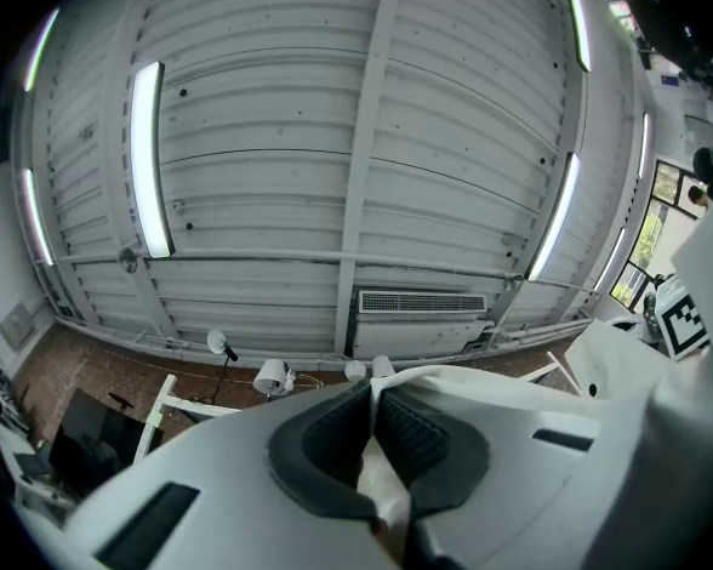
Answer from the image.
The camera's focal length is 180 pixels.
more distant: the spot at (523, 353) or the spot at (308, 358):
spot at (523, 353)
the spot at (292, 292) depth from viewpoint (feet):
5.1
the spot at (420, 149) → the spot at (292, 292) length (feet):
4.9
distance the spot at (445, 290) to the spot at (308, 358) (feet):
4.9
more distant of the spot at (469, 197) / the spot at (445, 290):
spot at (445, 290)
